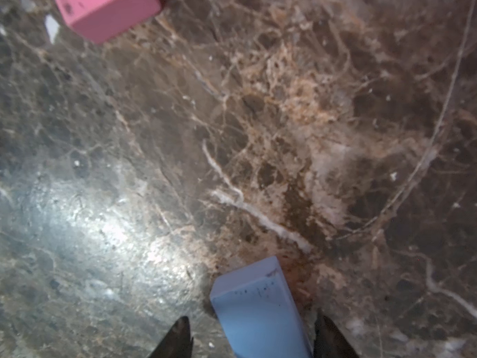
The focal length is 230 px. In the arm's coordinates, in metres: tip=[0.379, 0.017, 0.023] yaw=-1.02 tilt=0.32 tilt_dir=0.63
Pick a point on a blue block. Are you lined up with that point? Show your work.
Blue block: pixel (250, 294)
Spot straight below the gripper: (252, 327)
Gap right in the image ≈ 0.000 m
Gap up in the image ≈ 0.017 m
Image right, in the arm's axes = (cos(yaw), sin(yaw)) = (cos(-1.02), sin(-1.02)) = (0.523, -0.852)
Image up, in the arm's axes = (-sin(yaw), cos(yaw)) = (0.852, 0.523)
Move = gap right * image right + gap up * image up = 0.000 * (0.523, -0.852) + 0.017 * (0.852, 0.523) = (0.014, 0.009) m
Goal = tip + move = (0.379, 0.017) + (0.014, 0.009) = (0.393, 0.026) m
Distance to move = sqrt(0.014^2 + 0.009^2) = 0.017 m
Lined up (within 0.02 m)? 0.017 < 0.02, so yes
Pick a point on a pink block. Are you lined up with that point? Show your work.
Pink block: pixel (102, 7)
Spot straight below the gripper: (252, 327)
Gap right in the image ≈ -0.046 m
Gap up in the image ≈ 0.107 m
Image right, in the arm's axes = (cos(yaw), sin(yaw)) = (cos(-1.02), sin(-1.02)) = (0.523, -0.852)
Image up, in the arm's axes = (-sin(yaw), cos(yaw)) = (0.852, 0.523)
Move = gap right * image right + gap up * image up = -0.046 * (0.523, -0.852) + 0.107 * (0.852, 0.523) = (0.067, 0.095) m
Goal = tip + move = (0.379, 0.017) + (0.067, 0.095) = (0.446, 0.112) m
Distance to move = sqrt(0.067^2 + 0.095^2) = 0.116 m
Lined up (within 0.02 m)? 0.116 >= 0.02, so no
